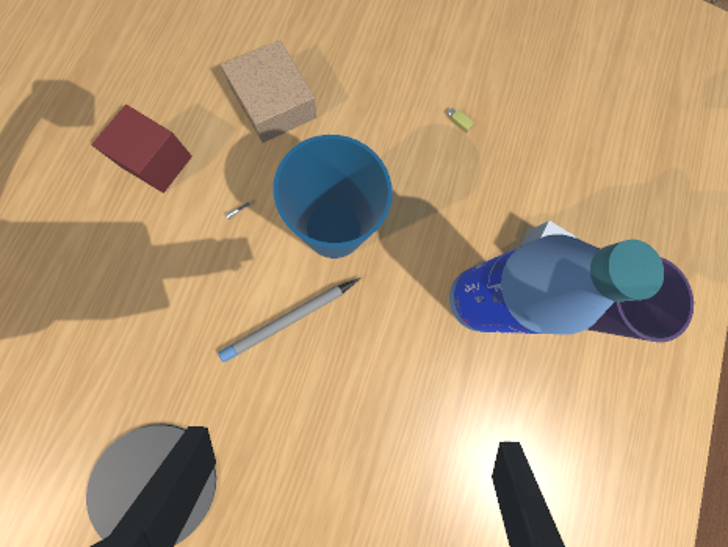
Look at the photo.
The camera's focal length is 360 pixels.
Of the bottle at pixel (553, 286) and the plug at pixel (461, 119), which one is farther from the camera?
The plug

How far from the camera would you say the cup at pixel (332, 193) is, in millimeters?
About 338 mm

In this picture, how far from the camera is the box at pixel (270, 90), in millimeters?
About 336 mm

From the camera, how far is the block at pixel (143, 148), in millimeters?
About 309 mm

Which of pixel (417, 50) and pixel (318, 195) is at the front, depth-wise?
Pixel (318, 195)

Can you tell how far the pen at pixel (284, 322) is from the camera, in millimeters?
About 330 mm

